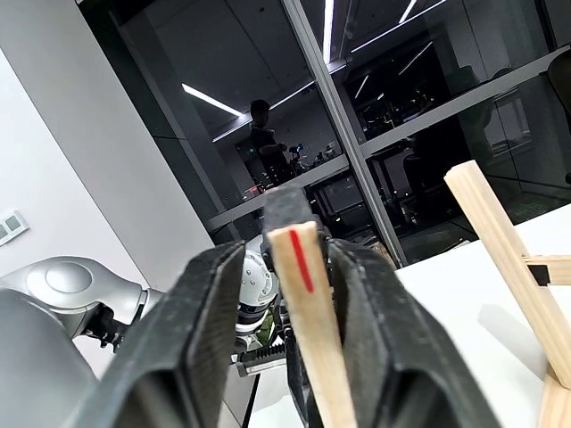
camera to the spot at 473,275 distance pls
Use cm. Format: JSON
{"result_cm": 45.5}

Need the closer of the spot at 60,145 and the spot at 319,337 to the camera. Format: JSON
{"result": "spot at 319,337"}

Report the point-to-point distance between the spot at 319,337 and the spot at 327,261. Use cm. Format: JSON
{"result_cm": 2.5}

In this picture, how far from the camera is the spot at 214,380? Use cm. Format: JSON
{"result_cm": 6.2}

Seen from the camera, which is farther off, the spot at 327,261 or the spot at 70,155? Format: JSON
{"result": "spot at 70,155"}

